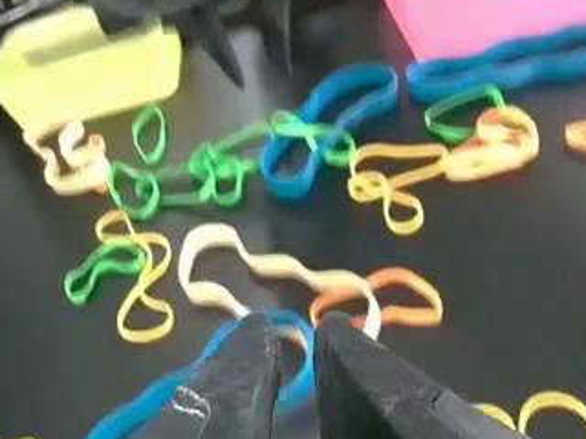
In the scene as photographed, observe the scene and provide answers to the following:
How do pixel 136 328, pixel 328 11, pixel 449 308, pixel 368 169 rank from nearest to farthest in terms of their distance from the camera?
pixel 449 308 → pixel 136 328 → pixel 368 169 → pixel 328 11

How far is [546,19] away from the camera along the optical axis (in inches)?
19.21

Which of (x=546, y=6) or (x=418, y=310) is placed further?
(x=546, y=6)

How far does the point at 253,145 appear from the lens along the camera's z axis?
0.49 metres

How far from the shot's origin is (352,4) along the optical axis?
0.63 metres

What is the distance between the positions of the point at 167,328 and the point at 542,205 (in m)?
0.24

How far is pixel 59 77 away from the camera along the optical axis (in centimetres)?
55.3

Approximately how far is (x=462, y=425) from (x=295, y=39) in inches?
22.69

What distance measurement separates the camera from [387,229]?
1.270ft

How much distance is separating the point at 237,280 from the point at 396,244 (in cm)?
10.3

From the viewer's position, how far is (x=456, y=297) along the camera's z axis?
1.109 ft

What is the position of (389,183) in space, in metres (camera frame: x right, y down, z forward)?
(0.065, -0.024, 0.416)

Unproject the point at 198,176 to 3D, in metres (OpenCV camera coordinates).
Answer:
(-0.075, -0.034, 0.469)

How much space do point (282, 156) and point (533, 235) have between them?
19.4 centimetres

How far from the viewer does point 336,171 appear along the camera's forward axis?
1.448 feet

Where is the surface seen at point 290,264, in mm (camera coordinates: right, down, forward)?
(-2, 28, 369)

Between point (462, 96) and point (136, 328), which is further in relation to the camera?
point (462, 96)

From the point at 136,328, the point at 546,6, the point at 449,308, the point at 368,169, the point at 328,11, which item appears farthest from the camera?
the point at 328,11

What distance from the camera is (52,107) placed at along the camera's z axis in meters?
0.57

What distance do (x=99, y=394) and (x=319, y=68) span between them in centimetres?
34.8

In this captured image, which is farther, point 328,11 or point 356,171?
point 328,11

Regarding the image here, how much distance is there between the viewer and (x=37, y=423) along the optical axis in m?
0.34

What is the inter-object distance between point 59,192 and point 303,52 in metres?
0.26
